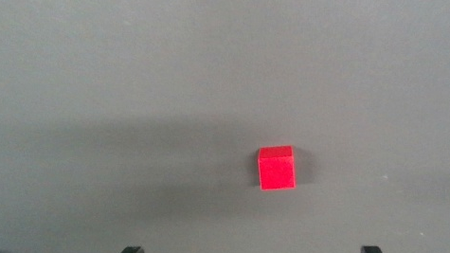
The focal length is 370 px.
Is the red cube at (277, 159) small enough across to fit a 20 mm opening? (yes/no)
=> no
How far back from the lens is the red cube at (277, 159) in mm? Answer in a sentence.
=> The estimated depth of the red cube at (277, 159) from the camera is 367 mm.
